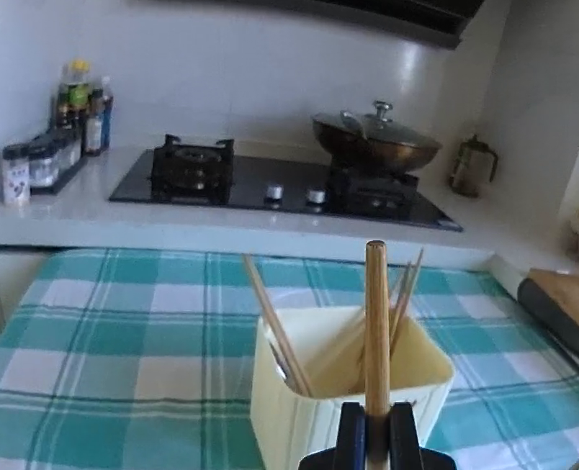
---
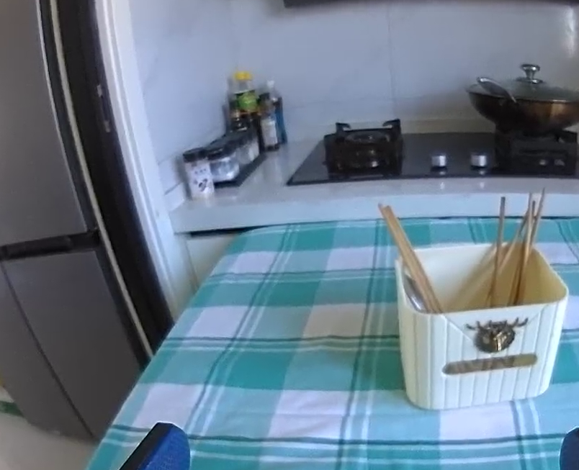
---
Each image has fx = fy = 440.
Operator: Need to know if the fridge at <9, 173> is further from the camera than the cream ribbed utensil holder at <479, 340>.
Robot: yes
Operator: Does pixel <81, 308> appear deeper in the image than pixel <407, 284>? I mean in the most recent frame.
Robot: yes
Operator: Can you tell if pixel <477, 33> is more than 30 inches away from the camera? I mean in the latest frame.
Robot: yes
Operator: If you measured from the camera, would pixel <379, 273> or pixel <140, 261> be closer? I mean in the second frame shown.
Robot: pixel <379, 273>
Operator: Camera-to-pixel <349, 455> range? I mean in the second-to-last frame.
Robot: 3.4 inches
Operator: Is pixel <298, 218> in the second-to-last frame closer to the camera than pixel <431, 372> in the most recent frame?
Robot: no
